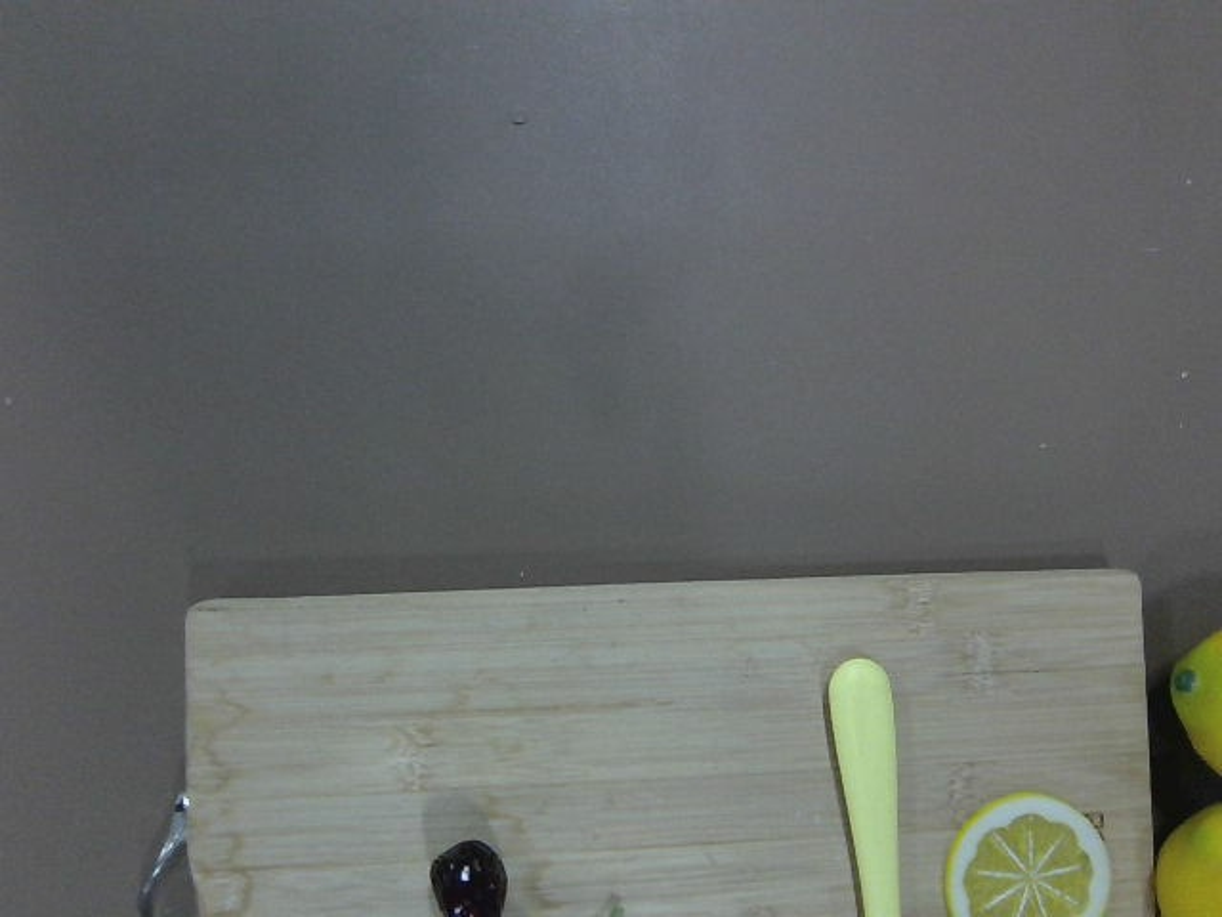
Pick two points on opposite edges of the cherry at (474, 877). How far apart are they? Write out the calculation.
Physical size ≈ 2.4 cm
Opposite edges: (430, 877), (506, 877)
Size in pixels = 506 - 430 = 76 px
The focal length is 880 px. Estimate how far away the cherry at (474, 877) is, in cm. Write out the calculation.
Depth = focal length · physical size / size in pixels = 880 · 2.4 / 76 = 27.8 cm
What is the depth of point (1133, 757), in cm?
31.2
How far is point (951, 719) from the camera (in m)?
0.307
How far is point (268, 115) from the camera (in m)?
0.313
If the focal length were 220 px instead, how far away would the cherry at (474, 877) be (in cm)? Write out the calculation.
Depth = focal length · physical size / size in pixels = 220 · 2.4 / 76 = 6.9 cm
